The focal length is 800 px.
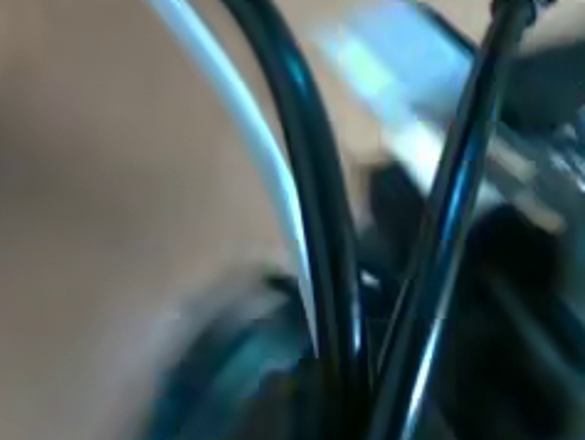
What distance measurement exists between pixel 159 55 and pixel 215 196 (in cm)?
12.7

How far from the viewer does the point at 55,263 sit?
0.465 m

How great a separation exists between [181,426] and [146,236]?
349mm

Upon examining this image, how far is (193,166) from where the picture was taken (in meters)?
0.635

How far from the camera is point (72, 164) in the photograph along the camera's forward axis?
1.678ft

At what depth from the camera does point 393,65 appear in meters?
0.164

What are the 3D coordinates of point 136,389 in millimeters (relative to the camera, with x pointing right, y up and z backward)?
(-88, -95, -479)

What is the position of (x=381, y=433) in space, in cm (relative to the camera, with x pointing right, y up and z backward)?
(0.9, -2.0, -7.9)

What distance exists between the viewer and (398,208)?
21.9cm

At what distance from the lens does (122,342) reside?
19.08 inches

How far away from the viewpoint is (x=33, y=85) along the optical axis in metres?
0.510

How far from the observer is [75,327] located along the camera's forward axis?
458 mm

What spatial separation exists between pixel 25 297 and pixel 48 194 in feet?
0.239
